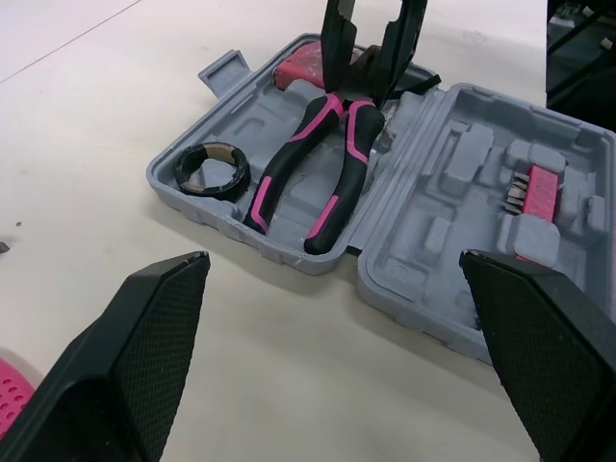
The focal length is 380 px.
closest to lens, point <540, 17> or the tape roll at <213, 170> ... tape roll at <213, 170>
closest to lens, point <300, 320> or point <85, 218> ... point <300, 320>
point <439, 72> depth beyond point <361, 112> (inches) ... 3.5
